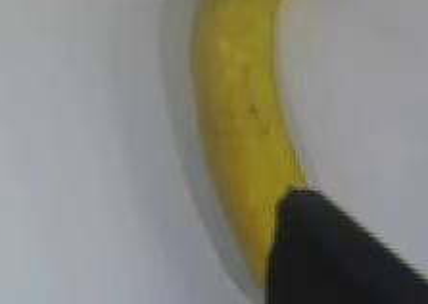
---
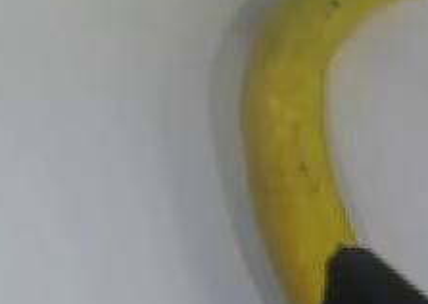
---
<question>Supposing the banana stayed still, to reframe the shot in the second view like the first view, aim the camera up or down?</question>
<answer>down</answer>
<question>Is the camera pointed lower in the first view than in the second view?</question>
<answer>yes</answer>
